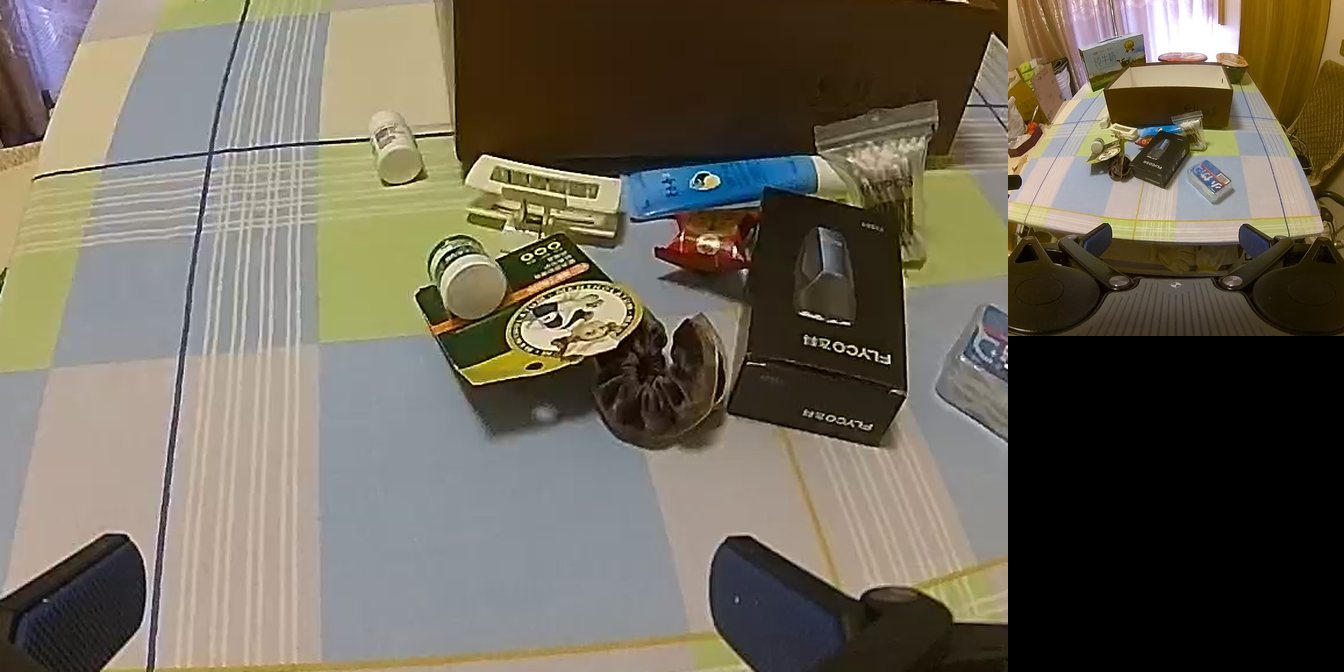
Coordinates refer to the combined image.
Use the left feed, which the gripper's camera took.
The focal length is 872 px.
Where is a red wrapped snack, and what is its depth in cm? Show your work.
Position in the image: (706, 241)
Opposite edges: (658, 247), (751, 239)
Size in the image = √((751 - 658)² + (247 - 239)²) = 93 px
Physical size ≈ 4.8 cm
Depth = focal length × physical size / size in the image = 872 × 4.8 / 93 = 45.0 cm
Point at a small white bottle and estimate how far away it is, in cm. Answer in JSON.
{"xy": [395, 147], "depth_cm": 48.9}
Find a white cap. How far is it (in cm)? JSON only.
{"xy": [465, 277], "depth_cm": 40.0}
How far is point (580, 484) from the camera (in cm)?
36.5
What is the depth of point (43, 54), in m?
1.581
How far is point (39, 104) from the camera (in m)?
1.635
